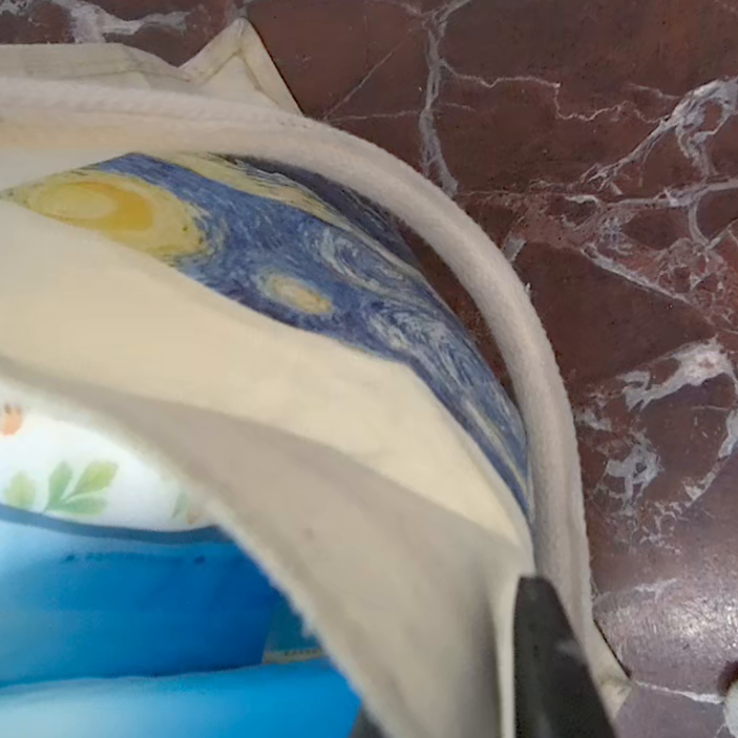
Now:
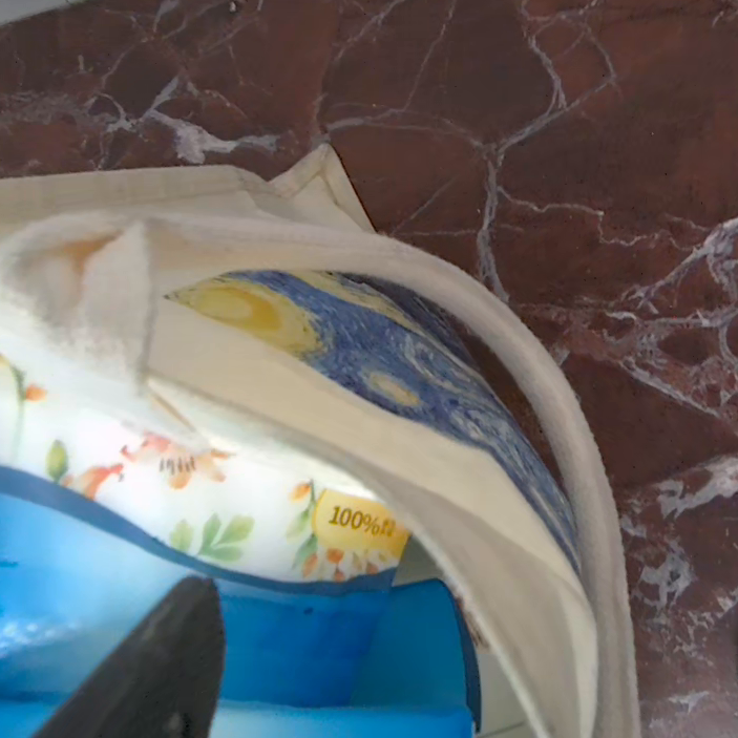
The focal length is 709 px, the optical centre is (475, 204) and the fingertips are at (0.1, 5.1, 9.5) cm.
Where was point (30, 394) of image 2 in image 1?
out of view
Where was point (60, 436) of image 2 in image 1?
out of view
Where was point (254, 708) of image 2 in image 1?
[119, 686]
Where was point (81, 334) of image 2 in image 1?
out of view
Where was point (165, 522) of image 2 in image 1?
out of view
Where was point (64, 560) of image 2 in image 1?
out of view
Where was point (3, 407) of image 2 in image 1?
out of view
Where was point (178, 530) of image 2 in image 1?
[15, 484]
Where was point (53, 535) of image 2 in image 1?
out of view
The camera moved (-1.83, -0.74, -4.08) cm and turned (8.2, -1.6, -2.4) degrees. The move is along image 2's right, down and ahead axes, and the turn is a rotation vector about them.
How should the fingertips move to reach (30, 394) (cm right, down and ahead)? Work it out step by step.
Same point in image 1: out of view, so can't triangulate
Depth ≈ 15.2 cm
Right of the camera ≈ -9.5 cm
Down from the camera ≈ 3.8 cm
From the fingertips = (right, down, depth) - fingertips = (-9.5, 3.8, 15.2) - (0.1, 5.1, 9.5) = (-9.6, -1.3, 5.7) cm
Would closing now pinch that exact spot? no
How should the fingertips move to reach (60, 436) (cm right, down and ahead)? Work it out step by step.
Same point in image 1: out of view, so can't triangulate
Depth ≈ 15.3 cm
Right of the camera ≈ -9.0 cm
Down from the camera ≈ 4.7 cm
From the fingertips = (right, down, depth) - fingertips = (-9.0, 4.7, 15.3) - (0.1, 5.1, 9.5) = (-9.1, -0.4, 5.8) cm
Would closing now pinch that exact spot? no
